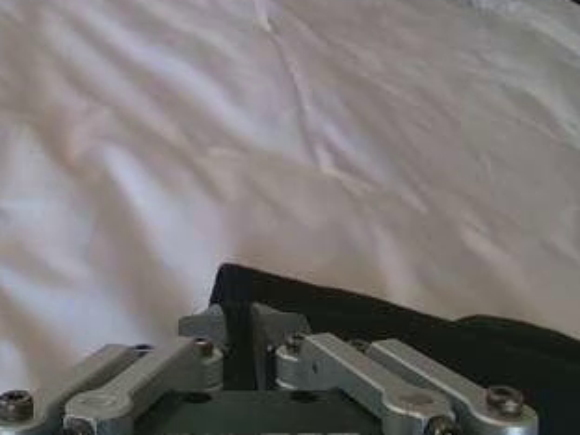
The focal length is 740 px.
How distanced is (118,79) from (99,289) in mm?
234

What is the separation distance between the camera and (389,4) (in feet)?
3.628

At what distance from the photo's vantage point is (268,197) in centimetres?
38.3

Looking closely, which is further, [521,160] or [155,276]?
[521,160]

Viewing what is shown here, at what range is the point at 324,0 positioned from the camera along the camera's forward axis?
95.6cm

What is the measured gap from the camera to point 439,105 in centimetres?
73.6

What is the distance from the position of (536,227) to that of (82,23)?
14.90 inches

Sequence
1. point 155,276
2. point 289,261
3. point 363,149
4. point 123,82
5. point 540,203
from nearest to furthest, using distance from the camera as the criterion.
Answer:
1. point 155,276
2. point 289,261
3. point 123,82
4. point 363,149
5. point 540,203

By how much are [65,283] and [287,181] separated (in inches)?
6.20

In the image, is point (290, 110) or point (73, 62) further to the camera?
point (290, 110)

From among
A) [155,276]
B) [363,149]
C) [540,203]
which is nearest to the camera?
[155,276]

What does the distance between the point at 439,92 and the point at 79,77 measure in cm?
43.3

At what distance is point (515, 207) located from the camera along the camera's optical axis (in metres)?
0.585

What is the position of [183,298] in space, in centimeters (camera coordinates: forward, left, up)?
(30.8, 4.5, -3.4)

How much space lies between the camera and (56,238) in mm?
302

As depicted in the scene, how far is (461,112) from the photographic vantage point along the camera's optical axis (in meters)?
0.740

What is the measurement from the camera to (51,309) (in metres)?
0.270

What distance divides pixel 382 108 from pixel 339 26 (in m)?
0.277

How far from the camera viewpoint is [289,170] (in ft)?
1.413

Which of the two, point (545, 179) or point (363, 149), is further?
point (545, 179)

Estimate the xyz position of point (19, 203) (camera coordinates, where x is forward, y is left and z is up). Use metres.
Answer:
(0.310, 0.118, 0.006)

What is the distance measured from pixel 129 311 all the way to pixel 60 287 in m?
0.029

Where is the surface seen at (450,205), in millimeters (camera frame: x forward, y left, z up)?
(533, -111, 9)
